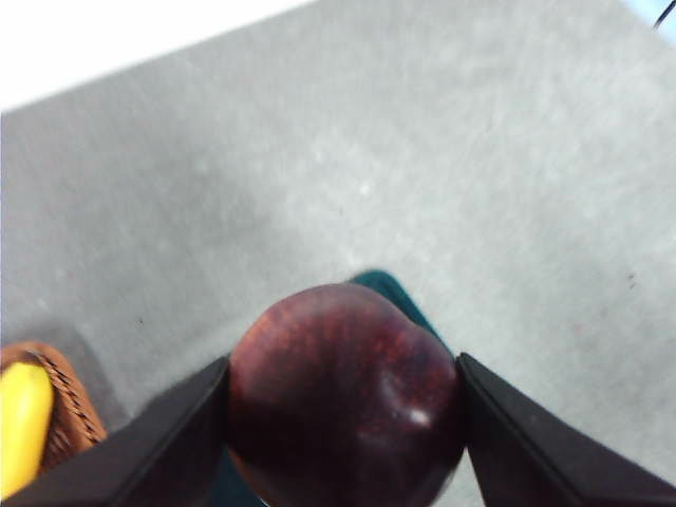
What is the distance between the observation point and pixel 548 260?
52.8 centimetres

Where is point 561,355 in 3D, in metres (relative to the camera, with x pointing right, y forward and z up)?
(0.216, 0.483, -0.102)

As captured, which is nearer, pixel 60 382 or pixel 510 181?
pixel 60 382

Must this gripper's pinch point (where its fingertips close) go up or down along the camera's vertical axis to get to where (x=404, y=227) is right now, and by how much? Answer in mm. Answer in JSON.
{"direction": "up", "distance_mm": 59}

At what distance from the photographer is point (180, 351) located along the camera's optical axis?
0.437 m

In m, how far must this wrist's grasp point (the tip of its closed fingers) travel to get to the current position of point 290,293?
0.356

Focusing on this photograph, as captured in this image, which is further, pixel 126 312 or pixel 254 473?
pixel 126 312

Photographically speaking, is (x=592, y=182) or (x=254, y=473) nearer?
(x=254, y=473)

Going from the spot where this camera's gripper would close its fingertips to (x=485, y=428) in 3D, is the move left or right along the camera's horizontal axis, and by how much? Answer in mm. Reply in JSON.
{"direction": "right", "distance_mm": 29}

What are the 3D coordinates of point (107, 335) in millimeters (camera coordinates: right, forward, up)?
(-215, 434, -73)

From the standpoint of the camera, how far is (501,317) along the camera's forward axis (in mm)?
492

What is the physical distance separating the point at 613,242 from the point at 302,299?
540 millimetres

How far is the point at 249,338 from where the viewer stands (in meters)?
0.111

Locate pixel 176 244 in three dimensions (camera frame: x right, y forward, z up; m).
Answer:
(-0.169, 0.480, 0.010)

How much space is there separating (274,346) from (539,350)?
0.441 m

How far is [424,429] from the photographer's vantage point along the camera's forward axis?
92 mm

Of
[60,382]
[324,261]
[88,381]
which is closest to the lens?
[60,382]

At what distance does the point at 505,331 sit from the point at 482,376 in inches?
15.94

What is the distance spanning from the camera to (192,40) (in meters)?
0.588

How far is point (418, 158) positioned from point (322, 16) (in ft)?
0.808

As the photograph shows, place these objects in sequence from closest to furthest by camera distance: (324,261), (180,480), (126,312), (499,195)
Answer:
(180,480) → (126,312) → (324,261) → (499,195)

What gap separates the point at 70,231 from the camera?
18.54 inches

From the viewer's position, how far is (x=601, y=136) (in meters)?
0.614

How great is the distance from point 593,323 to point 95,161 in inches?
21.56

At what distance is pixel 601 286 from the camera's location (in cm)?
52.2

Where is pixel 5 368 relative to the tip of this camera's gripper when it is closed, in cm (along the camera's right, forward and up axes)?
(-24.7, 22.4, -5.3)

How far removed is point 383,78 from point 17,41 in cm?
39.2
